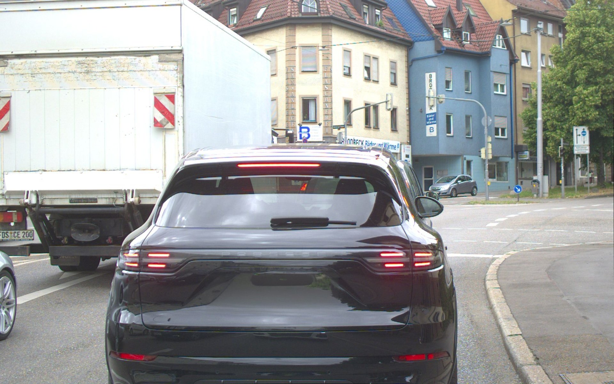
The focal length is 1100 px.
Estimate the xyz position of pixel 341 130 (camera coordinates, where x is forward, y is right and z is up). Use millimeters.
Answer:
(69124, 2288, 3611)

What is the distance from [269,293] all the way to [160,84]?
317 inches

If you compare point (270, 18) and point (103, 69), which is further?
point (270, 18)

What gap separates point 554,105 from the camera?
66048 mm

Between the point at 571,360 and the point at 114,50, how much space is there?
24.1 feet

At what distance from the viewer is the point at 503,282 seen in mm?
13442

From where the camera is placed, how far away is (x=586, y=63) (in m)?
64.9

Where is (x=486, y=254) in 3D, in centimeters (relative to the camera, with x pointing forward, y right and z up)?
(1868, 310, -112)

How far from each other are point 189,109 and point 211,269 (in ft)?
25.6

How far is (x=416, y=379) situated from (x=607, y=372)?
8.36 feet

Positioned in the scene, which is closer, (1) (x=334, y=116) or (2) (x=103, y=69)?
(2) (x=103, y=69)

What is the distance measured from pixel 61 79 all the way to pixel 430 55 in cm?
6660

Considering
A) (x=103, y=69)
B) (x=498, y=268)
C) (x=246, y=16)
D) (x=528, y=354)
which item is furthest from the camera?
(x=246, y=16)

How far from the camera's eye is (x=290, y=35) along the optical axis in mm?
69718

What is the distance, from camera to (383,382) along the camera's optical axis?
18.0 ft

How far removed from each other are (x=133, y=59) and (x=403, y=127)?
64.7m

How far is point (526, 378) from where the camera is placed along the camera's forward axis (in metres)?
7.88

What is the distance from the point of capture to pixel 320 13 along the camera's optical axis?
69120 millimetres

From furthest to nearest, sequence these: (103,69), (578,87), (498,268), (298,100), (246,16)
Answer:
(246,16), (298,100), (578,87), (498,268), (103,69)

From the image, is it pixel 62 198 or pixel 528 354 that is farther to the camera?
pixel 62 198

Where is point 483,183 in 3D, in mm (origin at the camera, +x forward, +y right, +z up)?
(71863, 11719, 313)

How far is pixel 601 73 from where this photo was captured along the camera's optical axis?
209 ft

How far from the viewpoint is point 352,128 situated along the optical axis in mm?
70490
